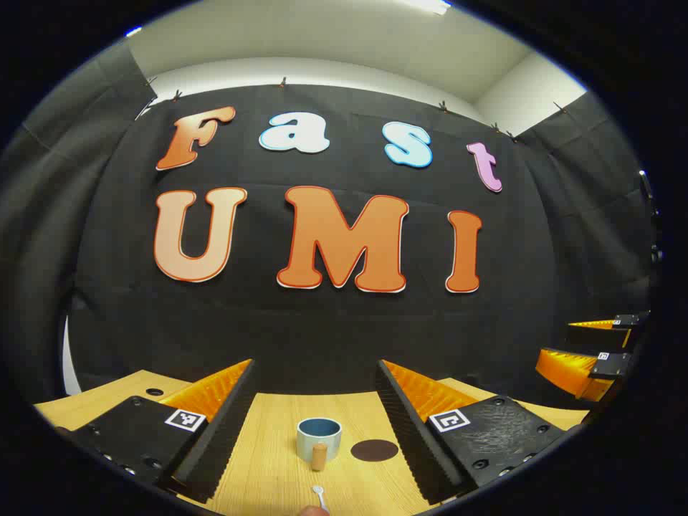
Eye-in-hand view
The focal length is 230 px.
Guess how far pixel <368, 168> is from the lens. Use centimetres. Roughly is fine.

64 cm

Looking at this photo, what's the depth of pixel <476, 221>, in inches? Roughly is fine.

26 in

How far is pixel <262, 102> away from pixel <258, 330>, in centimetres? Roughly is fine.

84 cm

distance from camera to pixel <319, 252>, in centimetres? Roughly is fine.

60 cm

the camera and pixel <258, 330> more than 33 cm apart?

yep

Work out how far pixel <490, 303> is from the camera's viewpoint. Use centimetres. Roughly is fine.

63 cm

